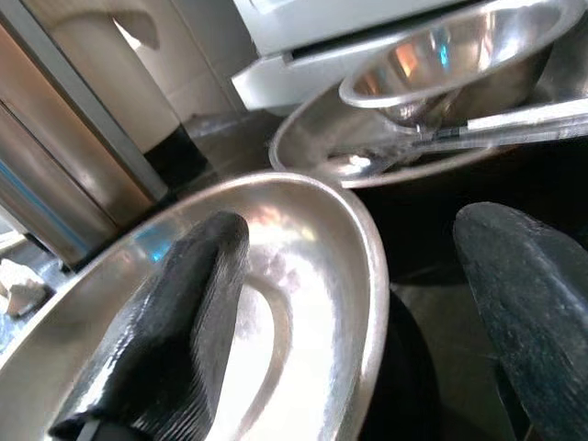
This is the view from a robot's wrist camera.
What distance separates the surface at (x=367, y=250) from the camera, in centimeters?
approximately 11.6 cm

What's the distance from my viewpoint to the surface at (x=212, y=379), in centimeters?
approximately 6.7 cm

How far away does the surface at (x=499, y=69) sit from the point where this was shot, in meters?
approximately 0.164 m

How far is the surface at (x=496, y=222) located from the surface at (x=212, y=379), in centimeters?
approximately 6.8 cm

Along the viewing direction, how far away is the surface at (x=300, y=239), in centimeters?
approximately 16.8 cm

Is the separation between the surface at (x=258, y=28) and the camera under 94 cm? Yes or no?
yes

